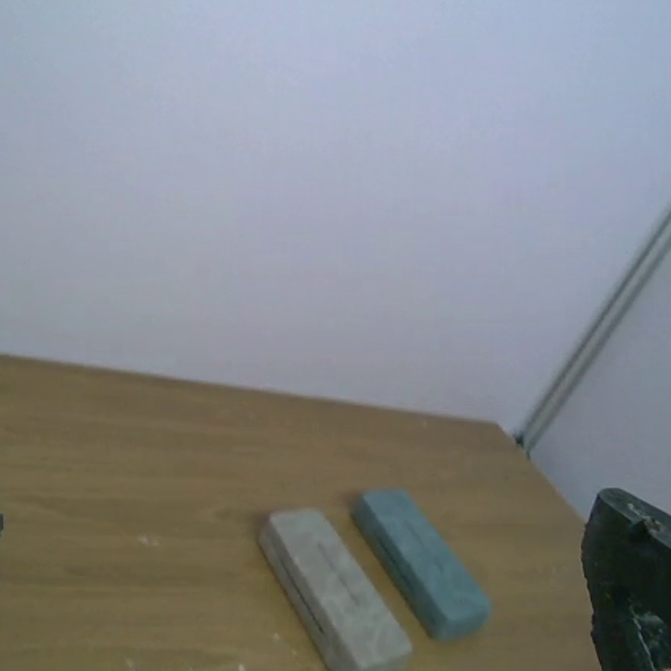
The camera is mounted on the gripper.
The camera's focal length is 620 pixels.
Question: What's the camera's distance to the blue-grey case at (x=450, y=605)? Measure in cm.
Answer: 57.1 cm

Question: What is the Euclidean distance between the blue-grey case at (x=450, y=605) and the grey case at (x=352, y=627)? Measure in cm.
Answer: 11.9 cm

Question: longest dimension the blue-grey case at (x=450, y=605)
Measure in cm.
Answer: 16.3 cm

Question: Camera distance of the grey case at (x=352, y=627)? Measure in cm.
Answer: 50.5 cm

